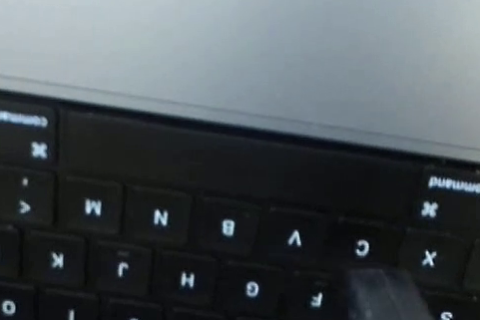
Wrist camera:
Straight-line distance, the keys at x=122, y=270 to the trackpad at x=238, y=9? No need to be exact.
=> About 8 centimetres, straight-line.
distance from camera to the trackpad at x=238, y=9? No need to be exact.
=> Approximately 18 centimetres.
